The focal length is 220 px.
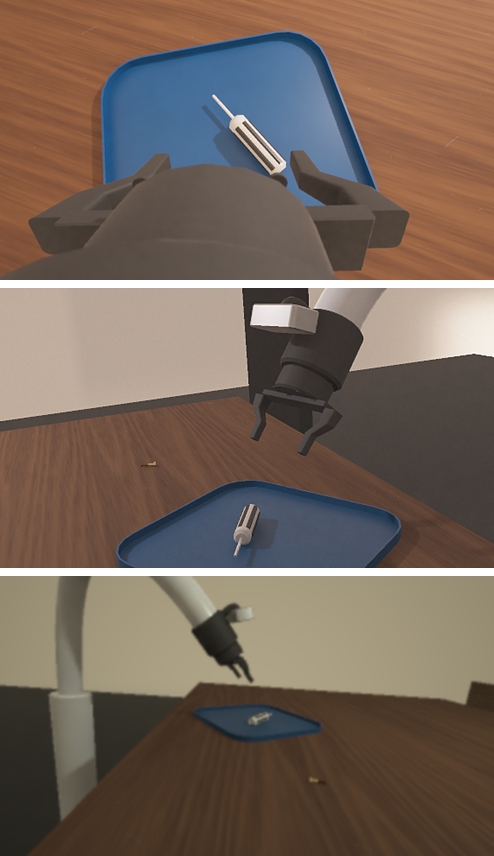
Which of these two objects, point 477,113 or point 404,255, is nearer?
point 404,255

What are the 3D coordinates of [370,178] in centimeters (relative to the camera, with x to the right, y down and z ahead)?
(11.2, 3.4, 19.7)

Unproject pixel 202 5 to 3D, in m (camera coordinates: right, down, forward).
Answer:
(-0.054, -0.165, 0.267)

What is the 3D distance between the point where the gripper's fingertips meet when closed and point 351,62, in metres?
0.204

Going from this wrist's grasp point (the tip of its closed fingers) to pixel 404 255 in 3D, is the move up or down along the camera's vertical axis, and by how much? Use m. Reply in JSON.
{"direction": "down", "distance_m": 0.089}

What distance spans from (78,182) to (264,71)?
214 mm

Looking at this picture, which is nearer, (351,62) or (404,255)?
(404,255)

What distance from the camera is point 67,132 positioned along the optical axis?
22.0 cm

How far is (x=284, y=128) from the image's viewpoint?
21.8 centimetres

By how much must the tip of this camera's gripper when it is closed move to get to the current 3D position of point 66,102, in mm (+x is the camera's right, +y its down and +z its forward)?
(-181, -50, 115)

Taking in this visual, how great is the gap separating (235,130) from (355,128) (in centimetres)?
12.2

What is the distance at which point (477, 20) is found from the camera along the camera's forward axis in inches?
10.24

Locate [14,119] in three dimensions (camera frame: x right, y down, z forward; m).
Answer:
(-0.238, -0.021, 0.224)

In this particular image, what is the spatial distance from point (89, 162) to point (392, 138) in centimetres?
29.8

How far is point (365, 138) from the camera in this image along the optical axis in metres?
0.218

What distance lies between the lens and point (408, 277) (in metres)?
0.183

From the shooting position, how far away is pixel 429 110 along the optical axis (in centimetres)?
22.7

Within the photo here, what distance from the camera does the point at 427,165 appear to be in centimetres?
21.0

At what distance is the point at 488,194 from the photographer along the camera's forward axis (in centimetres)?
20.2

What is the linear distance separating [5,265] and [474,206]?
1.366ft

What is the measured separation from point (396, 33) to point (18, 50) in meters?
0.435

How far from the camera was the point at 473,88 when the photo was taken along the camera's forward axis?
9.21 inches

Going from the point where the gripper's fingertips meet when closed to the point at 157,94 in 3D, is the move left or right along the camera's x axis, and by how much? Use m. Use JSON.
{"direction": "left", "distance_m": 0.084}

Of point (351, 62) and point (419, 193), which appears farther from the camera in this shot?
point (351, 62)

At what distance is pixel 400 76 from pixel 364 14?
3.52 inches
